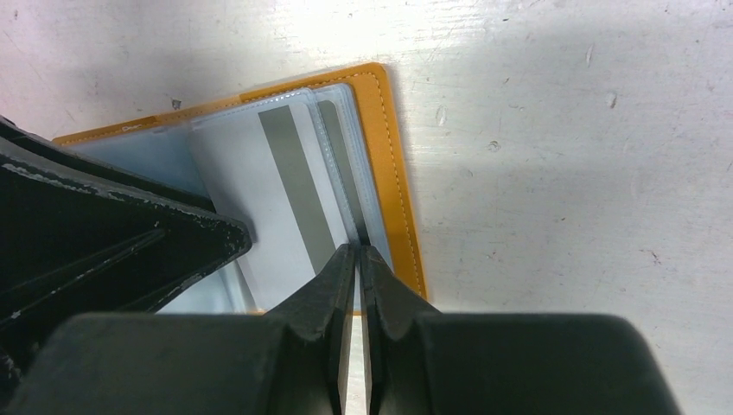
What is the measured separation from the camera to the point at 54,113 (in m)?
0.181

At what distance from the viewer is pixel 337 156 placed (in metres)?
0.142

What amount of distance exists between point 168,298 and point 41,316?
35 millimetres

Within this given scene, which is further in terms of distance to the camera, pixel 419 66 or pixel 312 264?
pixel 312 264

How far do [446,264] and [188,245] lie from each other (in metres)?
0.101

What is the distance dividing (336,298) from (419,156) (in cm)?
7.1

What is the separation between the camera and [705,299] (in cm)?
13.2

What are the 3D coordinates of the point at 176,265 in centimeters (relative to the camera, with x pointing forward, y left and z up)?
(13.8, 6.9, -2.2)

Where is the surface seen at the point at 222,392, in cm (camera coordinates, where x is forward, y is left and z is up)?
(3.0, 1.1, -1.5)

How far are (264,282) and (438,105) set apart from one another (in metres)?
0.107

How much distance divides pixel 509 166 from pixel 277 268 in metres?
0.104

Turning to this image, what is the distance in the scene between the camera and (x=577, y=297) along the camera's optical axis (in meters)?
0.144

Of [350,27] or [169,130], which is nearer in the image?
[350,27]

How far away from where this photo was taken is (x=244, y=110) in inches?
5.65

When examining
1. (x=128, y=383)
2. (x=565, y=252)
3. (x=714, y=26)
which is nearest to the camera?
(x=128, y=383)

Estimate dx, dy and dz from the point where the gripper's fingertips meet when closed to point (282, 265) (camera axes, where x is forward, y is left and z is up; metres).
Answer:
(0.015, 0.033, -0.008)

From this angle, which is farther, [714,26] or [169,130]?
[169,130]

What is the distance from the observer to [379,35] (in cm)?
13.0

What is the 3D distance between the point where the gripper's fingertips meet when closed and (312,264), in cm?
2.2

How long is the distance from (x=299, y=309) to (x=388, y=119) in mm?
81

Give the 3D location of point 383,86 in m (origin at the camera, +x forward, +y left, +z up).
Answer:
(0.134, -0.007, 0.043)

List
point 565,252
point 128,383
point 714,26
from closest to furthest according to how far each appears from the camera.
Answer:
point 128,383, point 714,26, point 565,252

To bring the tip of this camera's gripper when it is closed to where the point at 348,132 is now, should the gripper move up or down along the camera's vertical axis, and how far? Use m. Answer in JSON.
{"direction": "up", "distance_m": 0.046}

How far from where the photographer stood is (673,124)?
0.382 ft

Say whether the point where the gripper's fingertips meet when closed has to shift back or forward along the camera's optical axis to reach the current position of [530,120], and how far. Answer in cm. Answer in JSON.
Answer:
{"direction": "back", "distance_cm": 2.2}

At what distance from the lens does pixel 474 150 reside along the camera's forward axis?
13.5cm

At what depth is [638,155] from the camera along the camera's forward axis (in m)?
0.122
